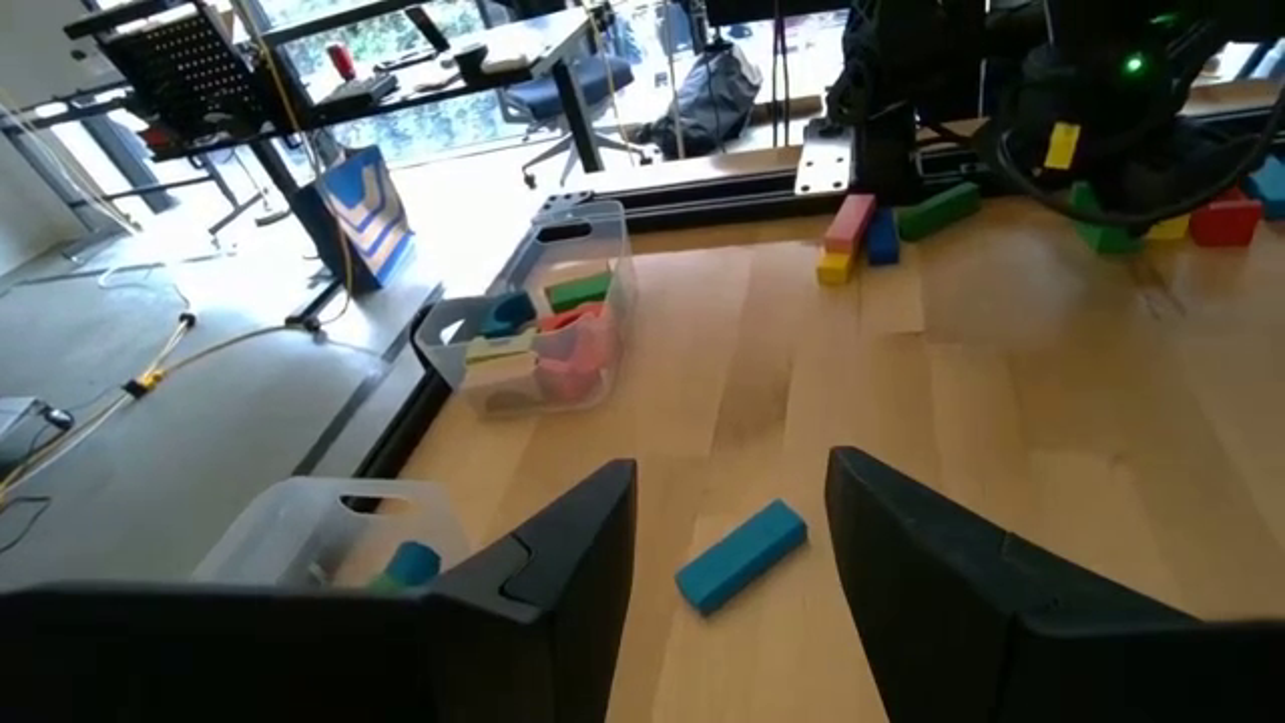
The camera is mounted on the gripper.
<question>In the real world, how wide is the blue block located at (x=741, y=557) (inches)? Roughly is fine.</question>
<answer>about 1 inch</answer>
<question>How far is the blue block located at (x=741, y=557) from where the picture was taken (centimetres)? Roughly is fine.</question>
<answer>about 35 centimetres</answer>
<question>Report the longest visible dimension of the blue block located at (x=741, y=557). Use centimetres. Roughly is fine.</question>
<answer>about 8 centimetres</answer>
